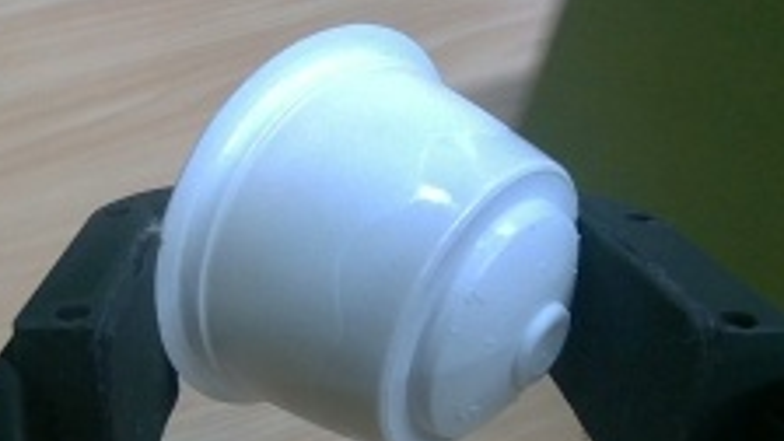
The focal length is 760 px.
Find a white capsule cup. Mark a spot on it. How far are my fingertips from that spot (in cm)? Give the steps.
Where the fingertips would meet: pixel (362, 278), depth ~ 11.4 cm
White capsule cup: pixel (365, 253), depth ~ 8.0 cm
Ahead = object depth - fingertip depth = 8.0 - 11.4 = -3.4 cm
Right of the fingertips ~ -0.2 cm
Down from the fingertips ~ -0.5 cm
Straight-line distance = sqrt(ahead**2 + right**2 + down**2) = sqrt((-3.4)**2 + (-0.2)**2 + (-0.5)**2) = 3.4 cm
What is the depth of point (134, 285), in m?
0.08
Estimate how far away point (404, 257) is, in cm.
7.8
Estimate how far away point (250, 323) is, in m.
0.09
